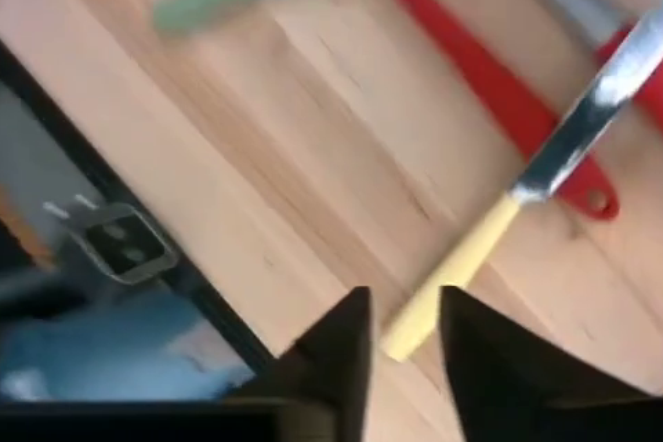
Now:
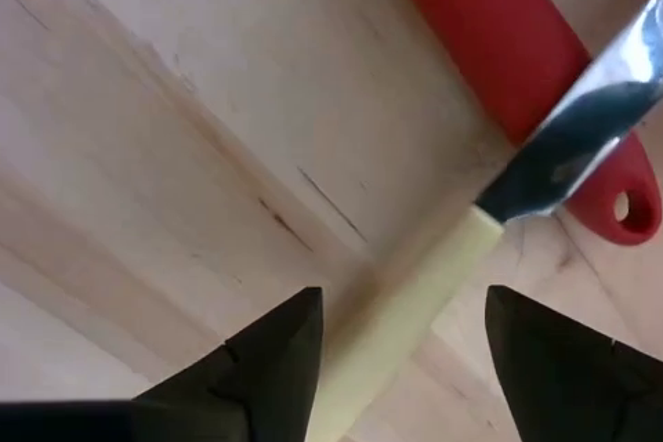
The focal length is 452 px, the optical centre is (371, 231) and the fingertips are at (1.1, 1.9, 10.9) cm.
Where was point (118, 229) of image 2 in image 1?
[341, 201]
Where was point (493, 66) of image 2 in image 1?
[518, 123]
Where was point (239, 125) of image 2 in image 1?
[393, 146]
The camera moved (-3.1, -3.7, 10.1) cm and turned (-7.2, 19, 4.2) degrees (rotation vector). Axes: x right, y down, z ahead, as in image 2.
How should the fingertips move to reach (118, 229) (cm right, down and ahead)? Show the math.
Match in image 1: (341, 201)
Lens distortion: small
With the camera's turn undone = (341, 201) rotated by (7.2, -19, -4.2) degrees = (174, 146)
Parallax in y = 146 - 229 = -83 px
Pixels from centre = 146 - 231 = -85 px
Depth = (focal length · move down - pixels from centre · move ahead) / parallax = (452 · (-3.7) - (-85) · 10.1) / (-83) = (-1672.4 - (-858.5)) / (-83) = -813.9 / (-83) = 9.8 cm
Right of the camera = (x - centre x) · depth / focal length = (118 - 371) · 9.8 / 452 = -5.5 cm
Down from the camera = (y - centre y) · depth / focal length = (229 - 231) · 9.8 / 452 = 0.0 cm
From the fingertips = (right, down, depth) - fingertips = (-5.5, 0.0, 9.8) - (1.1, 1.9, 10.9) = (-6.6, -1.9, -1.1) cm
Between the fingers? no
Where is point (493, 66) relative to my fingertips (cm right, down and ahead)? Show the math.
Match in image 1: (518, 123)
Lens distortion: small
With the camera's turn undone = (518, 123) rotated by (7.2, -19, -4.2) degrees = (356, 62)
Parallax in x = 356 - 493 = -137 px
Pixels from centre = 356 - 371 = -15 px
Depth = (focal length · move right - pixels from centre · move ahead) / parallax = (452 · (-3.1) - (-15) · 10.1) / (-137) = (-1401.2 - (-151.5)) / (-137) = -1249.7 / (-137) = 9.1 cm
Right of the camera = (x - centre x) · depth / focal length = (493 - 371) · 9.1 / 452 = 2.5 cm
Down from the camera = (y - centre y) · depth / focal length = (66 - 231) · 9.1 / 452 = -3.3 cm
From the fingertips = (right, down, depth) - fingertips = (2.5, -3.3, 9.1) - (1.1, 1.9, 10.9) = (1.4, -5.2, -1.8) cm
Between the fingers? no
